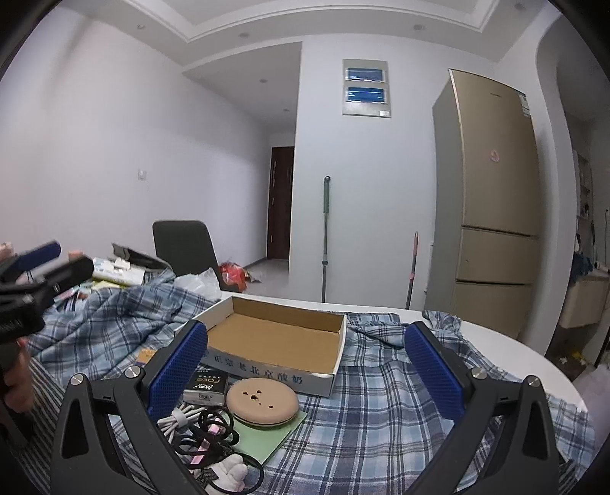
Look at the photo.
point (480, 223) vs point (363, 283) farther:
Point (363, 283).
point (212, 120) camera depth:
237 centimetres.
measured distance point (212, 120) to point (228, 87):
47 centimetres.
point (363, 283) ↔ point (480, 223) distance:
85 centimetres.
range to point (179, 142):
193 centimetres.
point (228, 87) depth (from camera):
215 centimetres.
